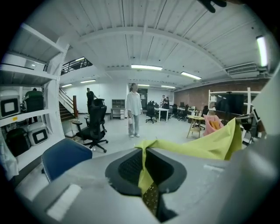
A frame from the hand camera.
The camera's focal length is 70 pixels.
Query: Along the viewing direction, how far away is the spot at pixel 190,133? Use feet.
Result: I'd estimate 6.9 feet.
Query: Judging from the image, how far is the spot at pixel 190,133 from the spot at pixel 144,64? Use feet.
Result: About 11.1 feet, straight-line.
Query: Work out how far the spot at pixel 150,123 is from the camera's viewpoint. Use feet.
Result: I'd say 10.8 feet.
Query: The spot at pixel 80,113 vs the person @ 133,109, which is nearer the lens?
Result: The person @ 133,109, I think.
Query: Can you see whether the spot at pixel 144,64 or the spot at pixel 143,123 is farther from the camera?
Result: That's the spot at pixel 143,123.
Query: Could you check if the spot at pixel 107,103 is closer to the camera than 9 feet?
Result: No
